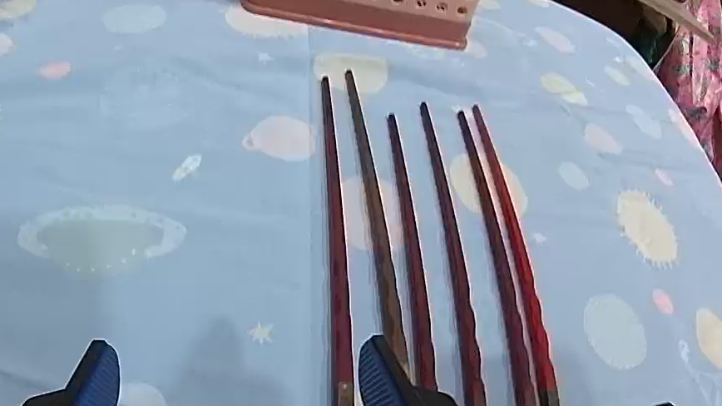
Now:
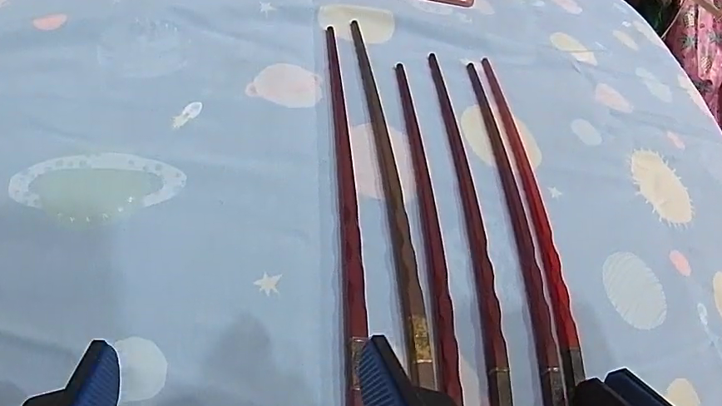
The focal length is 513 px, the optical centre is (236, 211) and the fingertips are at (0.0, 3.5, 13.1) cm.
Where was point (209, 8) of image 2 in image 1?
[208, 58]
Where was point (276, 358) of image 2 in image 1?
[268, 401]
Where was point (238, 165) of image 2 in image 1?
[234, 218]
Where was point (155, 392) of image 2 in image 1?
out of view
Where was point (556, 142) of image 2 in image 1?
[543, 187]
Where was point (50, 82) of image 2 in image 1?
[56, 132]
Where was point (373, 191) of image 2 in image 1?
[361, 243]
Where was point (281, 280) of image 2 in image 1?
[274, 329]
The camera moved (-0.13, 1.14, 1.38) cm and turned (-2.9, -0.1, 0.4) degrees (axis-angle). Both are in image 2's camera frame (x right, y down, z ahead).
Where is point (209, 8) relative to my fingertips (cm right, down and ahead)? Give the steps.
Same point in image 1: (208, 58)
Lens distortion: too large to triangulate
Estimated depth ≈ 29.9 cm
Right of the camera ≈ -1.7 cm
Down from the camera ≈ -12.5 cm
From the fingertips = (right, down, depth) - fingertips = (-1.7, -12.5, 29.9) - (0.0, 3.5, 13.1) = (-1.7, -16.0, 16.8) cm
Would closing now pinch that exact spot? no
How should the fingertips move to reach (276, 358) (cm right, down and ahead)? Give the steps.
Same point in image 1: (268, 401)
Lens distortion: too large to triangulate
Estimated depth ≈ 17.3 cm
Right of the camera ≈ 1.4 cm
Down from the camera ≈ 5.1 cm
From the fingertips = (right, down, depth) - fingertips = (1.4, 5.1, 17.3) - (0.0, 3.5, 13.1) = (1.4, 1.6, 4.2) cm
Would closing now pinch that exact spot? no
